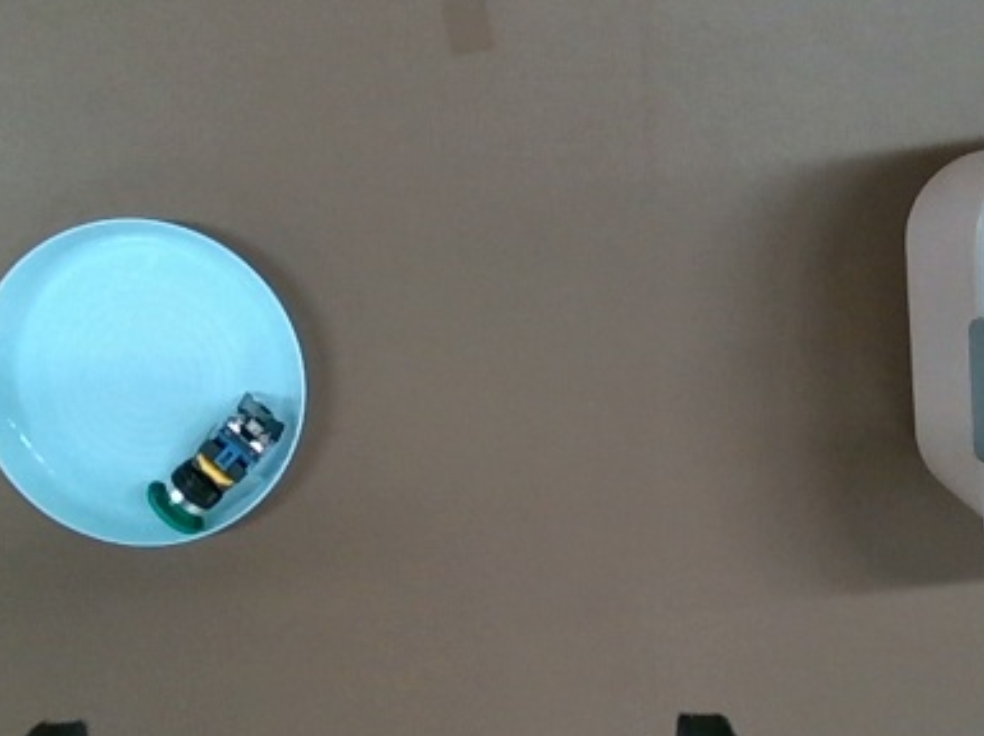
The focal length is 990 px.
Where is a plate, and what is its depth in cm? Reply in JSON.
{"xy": [123, 338], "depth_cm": 55.9}
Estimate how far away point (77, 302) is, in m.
0.556
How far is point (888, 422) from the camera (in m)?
0.570
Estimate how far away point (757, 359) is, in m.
0.563
